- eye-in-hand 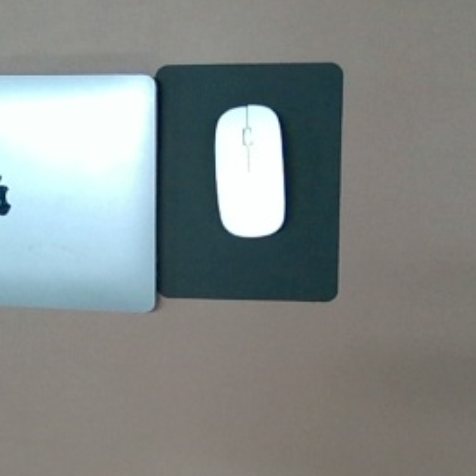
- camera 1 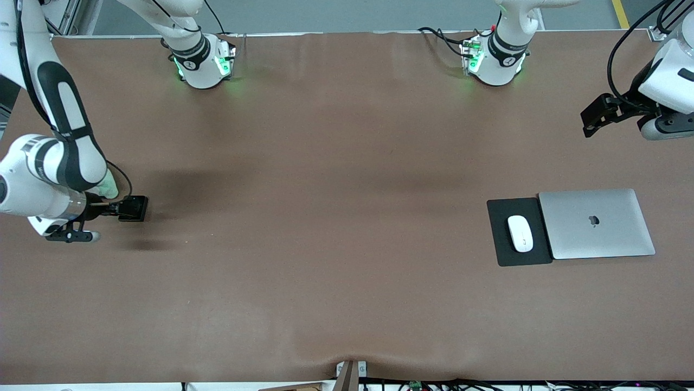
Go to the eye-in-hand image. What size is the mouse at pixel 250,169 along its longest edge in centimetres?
11.4
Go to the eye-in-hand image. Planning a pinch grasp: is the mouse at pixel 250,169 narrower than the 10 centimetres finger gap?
yes
